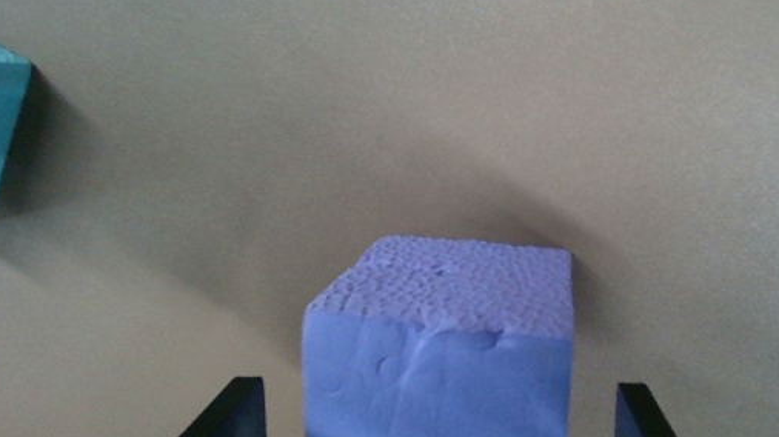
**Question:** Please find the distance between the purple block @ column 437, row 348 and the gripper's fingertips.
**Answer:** 0.047 m

